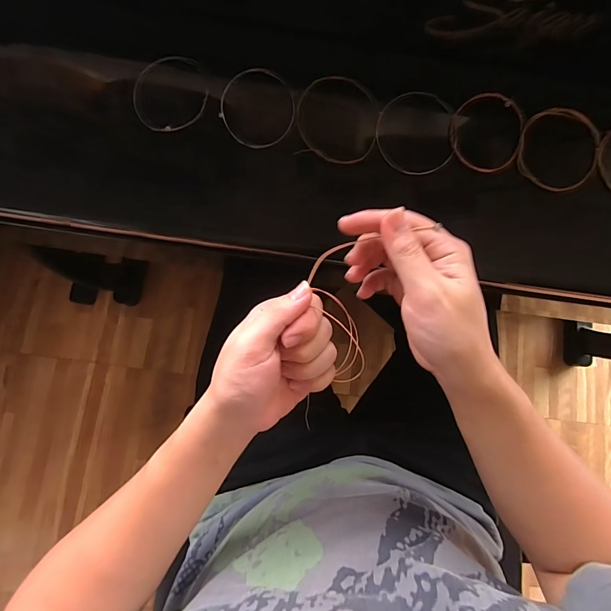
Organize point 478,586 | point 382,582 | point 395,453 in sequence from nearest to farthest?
point 478,586 < point 382,582 < point 395,453

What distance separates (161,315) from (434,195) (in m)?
0.88

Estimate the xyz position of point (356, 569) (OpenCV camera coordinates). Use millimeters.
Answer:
(42, 209, 285)

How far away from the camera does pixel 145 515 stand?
0.871ft

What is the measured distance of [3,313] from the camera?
43.07 inches

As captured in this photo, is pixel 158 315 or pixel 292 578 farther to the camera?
pixel 158 315

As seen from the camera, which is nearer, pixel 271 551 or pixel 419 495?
pixel 271 551

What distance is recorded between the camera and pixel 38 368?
3.513ft

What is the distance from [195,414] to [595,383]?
1195 mm

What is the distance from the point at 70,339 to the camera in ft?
3.51

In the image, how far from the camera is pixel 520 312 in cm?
104.9

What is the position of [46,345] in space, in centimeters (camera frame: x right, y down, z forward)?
(-73.7, 10.8, 107.1)

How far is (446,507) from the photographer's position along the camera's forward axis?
389mm

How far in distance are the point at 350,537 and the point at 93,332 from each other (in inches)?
39.89

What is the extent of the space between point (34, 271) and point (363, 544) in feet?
3.90

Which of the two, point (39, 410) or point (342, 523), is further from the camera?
point (39, 410)

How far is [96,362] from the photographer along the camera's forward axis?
1065mm

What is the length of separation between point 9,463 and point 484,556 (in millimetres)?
1228

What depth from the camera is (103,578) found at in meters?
0.26

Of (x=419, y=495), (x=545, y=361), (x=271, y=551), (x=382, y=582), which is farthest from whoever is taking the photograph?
(x=545, y=361)

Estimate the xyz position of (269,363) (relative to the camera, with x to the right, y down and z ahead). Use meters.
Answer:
(-0.022, 0.037, 0.234)

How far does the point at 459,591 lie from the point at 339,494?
134mm

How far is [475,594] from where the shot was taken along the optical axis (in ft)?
0.74
